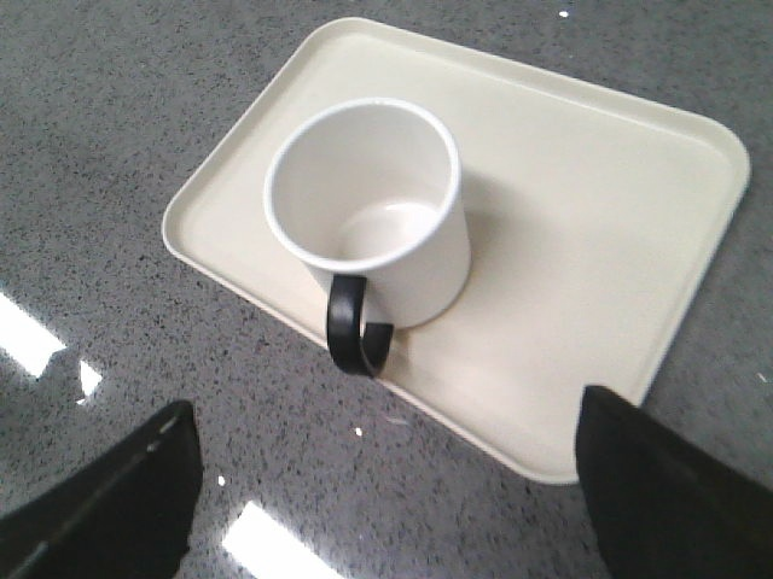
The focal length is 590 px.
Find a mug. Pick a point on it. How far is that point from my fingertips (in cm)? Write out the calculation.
Where the fingertips would meet: at (398, 438), depth ≈ 11.7 cm
Mug: at (364, 199), depth ≈ 35.3 cm
Forward = object depth - fingertip depth = 35.3 - 11.7 = 23.6 cm
Right of the fingertips ≈ -1.4 cm
Down from the fingertips ≈ -7.7 cm
Total distance = √(forward² + right² + down²) = √(23.6² + (-1.4)² + (-7.7)²) = 24.9 cm
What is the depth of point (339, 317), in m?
0.258
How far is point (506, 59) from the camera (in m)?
0.388
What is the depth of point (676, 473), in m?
0.081
